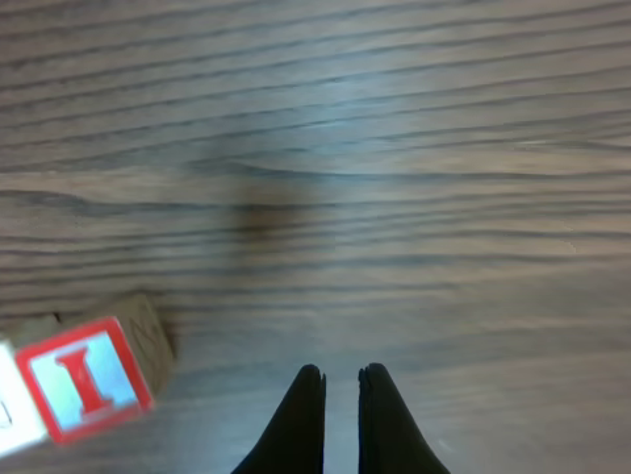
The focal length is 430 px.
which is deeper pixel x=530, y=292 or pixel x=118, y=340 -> Pixel x=530, y=292
